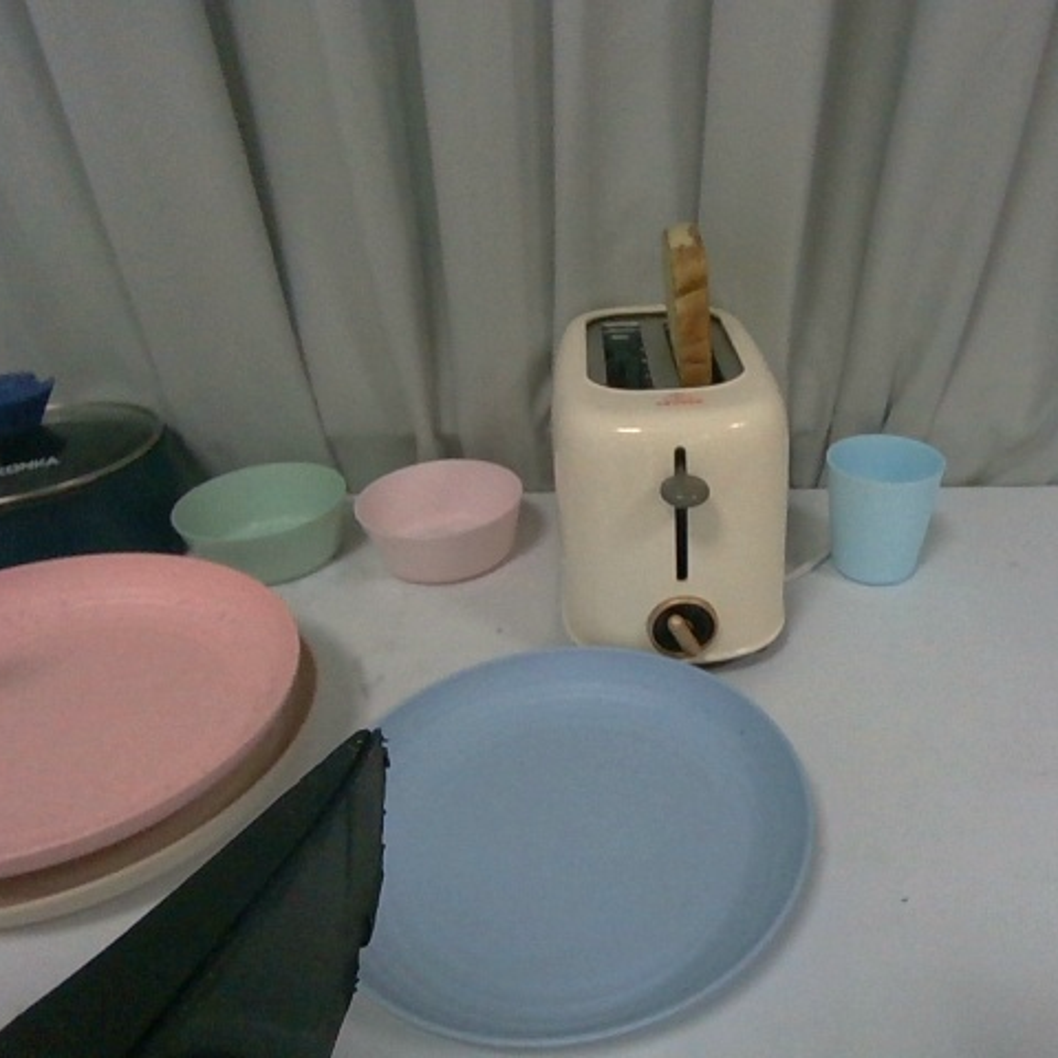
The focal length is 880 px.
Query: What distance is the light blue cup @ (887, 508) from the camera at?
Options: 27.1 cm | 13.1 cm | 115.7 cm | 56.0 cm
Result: 56.0 cm
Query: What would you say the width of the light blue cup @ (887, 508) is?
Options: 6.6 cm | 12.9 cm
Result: 6.6 cm
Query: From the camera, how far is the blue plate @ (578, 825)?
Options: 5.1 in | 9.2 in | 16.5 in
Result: 16.5 in
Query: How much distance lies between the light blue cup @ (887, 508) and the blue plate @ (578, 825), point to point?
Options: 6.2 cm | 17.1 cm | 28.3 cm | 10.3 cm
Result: 28.3 cm
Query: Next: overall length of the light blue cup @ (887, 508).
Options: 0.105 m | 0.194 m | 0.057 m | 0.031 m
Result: 0.105 m
